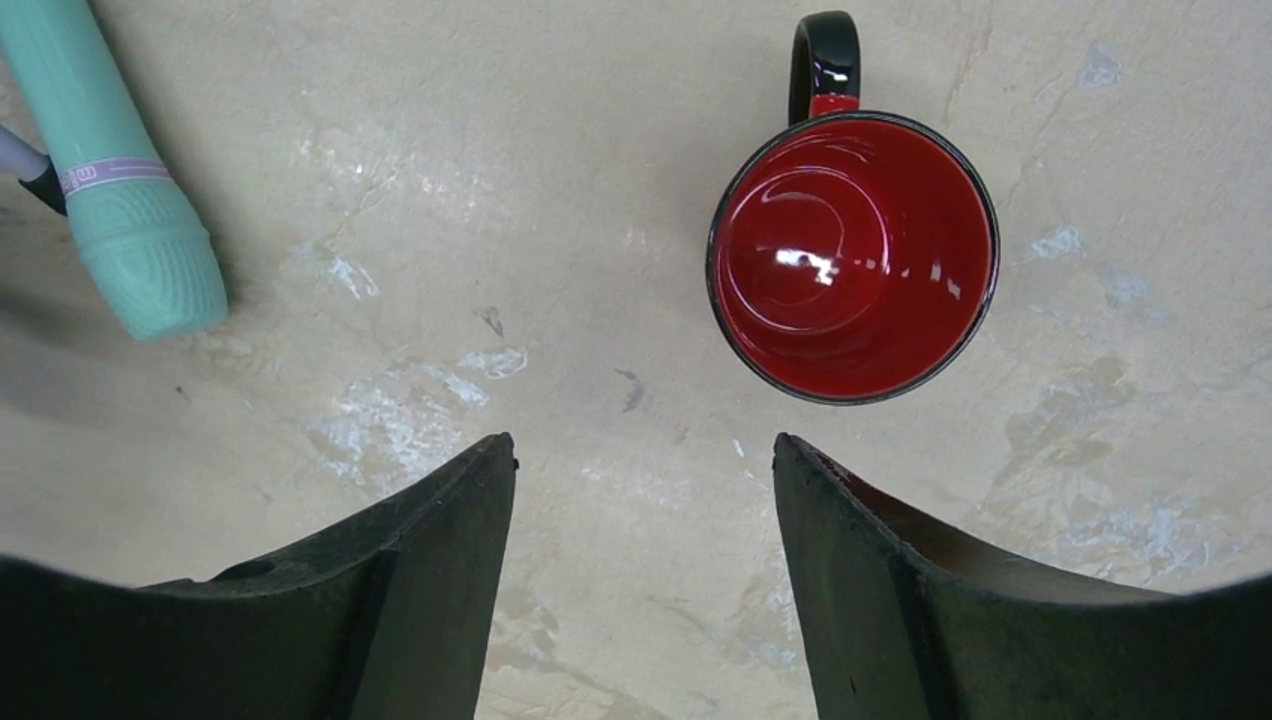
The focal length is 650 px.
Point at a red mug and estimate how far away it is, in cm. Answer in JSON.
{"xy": [854, 225], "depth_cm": 26.9}
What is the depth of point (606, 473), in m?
0.307
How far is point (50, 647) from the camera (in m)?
0.038
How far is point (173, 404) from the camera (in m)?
0.311
